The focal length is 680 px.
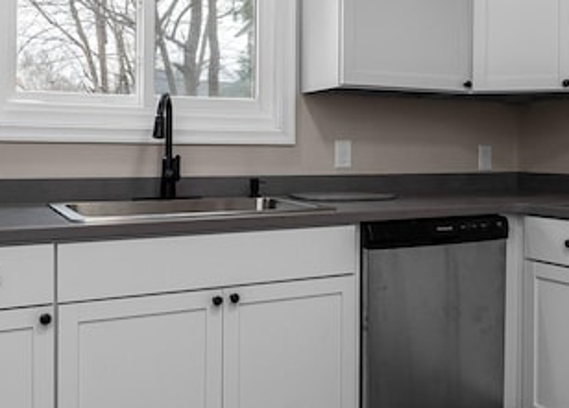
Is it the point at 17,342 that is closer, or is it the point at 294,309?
the point at 17,342

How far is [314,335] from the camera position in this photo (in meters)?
2.19

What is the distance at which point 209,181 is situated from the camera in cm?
266

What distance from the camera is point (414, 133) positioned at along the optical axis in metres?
3.09

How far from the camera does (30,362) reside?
185cm

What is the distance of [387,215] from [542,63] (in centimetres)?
103

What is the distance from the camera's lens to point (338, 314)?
7.29 feet

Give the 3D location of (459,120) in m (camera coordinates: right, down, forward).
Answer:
(0.84, -0.40, 3.18)

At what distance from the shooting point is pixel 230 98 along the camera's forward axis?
277cm

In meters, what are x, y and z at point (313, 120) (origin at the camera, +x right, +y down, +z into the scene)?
(0.12, -0.35, 2.86)

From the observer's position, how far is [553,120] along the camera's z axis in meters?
3.12

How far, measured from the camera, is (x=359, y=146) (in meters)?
2.97

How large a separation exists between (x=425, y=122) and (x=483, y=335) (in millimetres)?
1085

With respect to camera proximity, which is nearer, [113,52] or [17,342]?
[17,342]

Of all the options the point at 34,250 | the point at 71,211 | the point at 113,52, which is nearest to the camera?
the point at 34,250

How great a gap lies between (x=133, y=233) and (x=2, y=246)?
33cm

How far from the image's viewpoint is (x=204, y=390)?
2.04 metres

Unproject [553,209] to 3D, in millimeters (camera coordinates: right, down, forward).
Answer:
(943, 19, 2339)

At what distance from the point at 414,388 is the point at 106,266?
1.11m

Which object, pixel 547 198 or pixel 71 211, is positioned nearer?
pixel 71 211

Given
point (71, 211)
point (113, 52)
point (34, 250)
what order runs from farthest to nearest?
point (113, 52) → point (71, 211) → point (34, 250)

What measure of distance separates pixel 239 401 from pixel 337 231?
0.59 metres

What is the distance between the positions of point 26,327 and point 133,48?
121 cm
